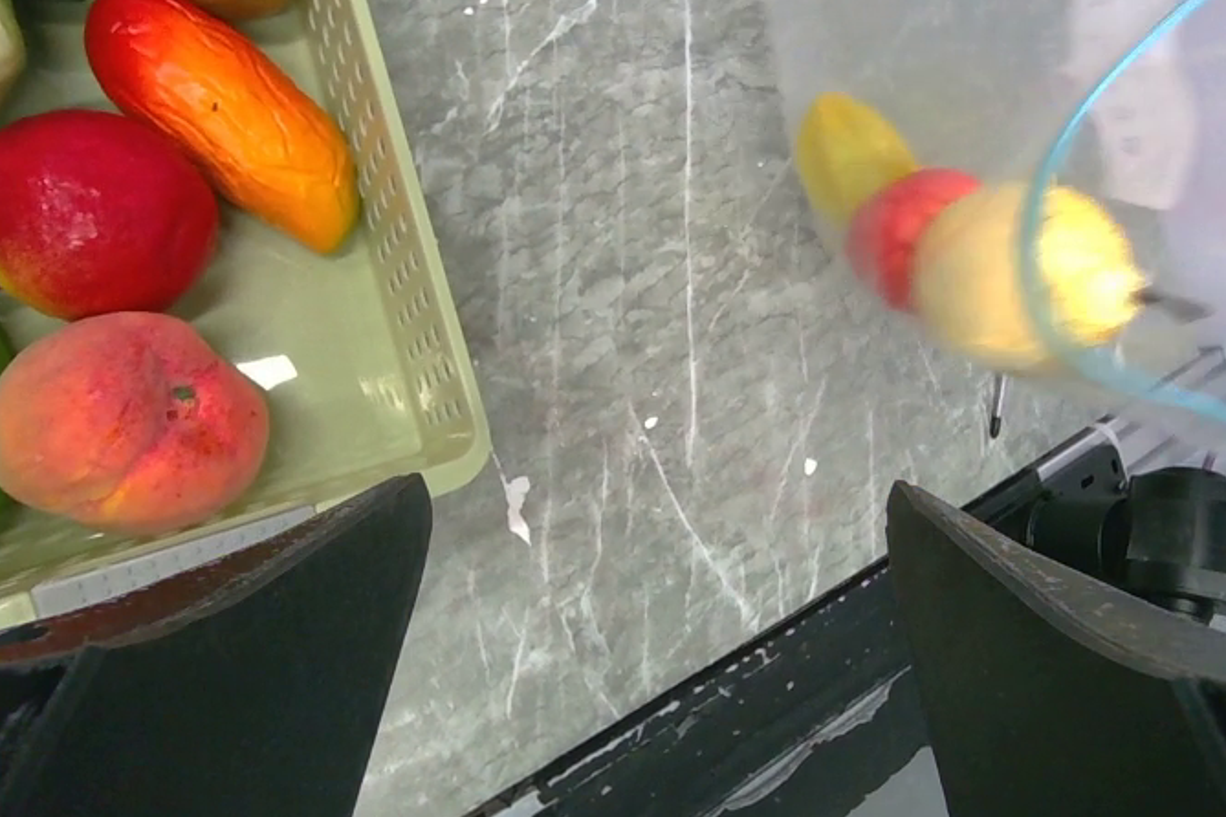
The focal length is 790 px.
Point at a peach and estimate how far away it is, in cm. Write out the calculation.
Pixel: (121, 416)
Edges: (91, 526), (161, 316)
Apparent size = sqrt((161 - 91)^2 + (526 - 316)^2) = 221 px
Physical size: about 7.4 cm
Depth = focal length * physical size / apparent size = 790 * 7.4 / 221 = 26.5 cm
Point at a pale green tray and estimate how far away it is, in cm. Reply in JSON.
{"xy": [338, 326], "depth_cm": 35.1}
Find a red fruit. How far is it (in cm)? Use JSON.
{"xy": [83, 202], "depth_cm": 25.5}
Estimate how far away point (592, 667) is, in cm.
39.7
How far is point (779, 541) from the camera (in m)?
0.456
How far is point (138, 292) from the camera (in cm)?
27.4
